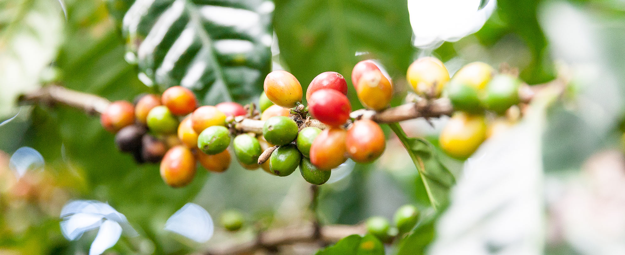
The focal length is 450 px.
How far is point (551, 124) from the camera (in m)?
0.173
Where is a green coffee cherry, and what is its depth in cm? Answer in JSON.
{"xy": [502, 93], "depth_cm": 14.8}
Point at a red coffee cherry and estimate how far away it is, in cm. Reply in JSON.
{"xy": [329, 107], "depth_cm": 16.0}
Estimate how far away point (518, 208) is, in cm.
16.0
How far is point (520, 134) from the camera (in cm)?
16.8
